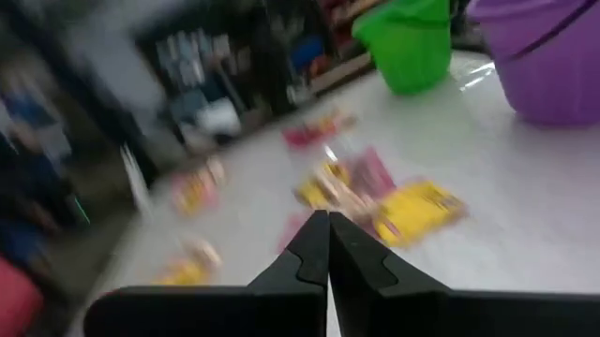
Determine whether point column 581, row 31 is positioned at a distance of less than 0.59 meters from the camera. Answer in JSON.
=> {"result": true}
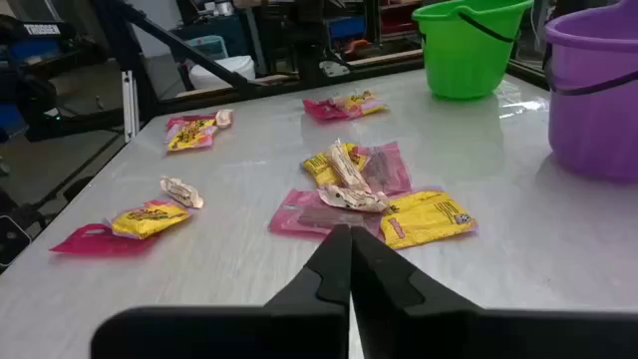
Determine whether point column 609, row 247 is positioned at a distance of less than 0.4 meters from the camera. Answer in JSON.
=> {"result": true}
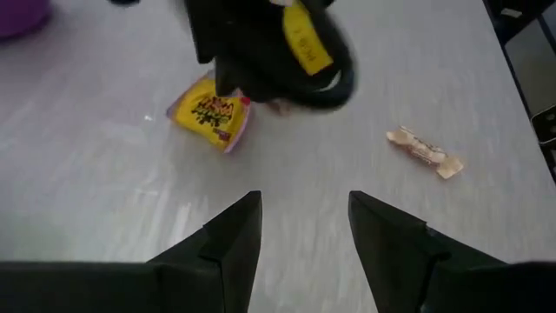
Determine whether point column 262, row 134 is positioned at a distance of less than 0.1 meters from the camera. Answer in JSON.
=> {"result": false}
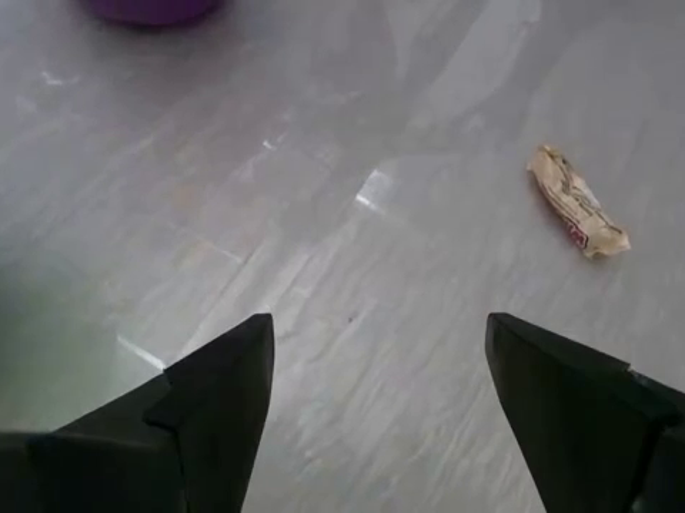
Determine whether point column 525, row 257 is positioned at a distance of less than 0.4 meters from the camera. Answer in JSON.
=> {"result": true}
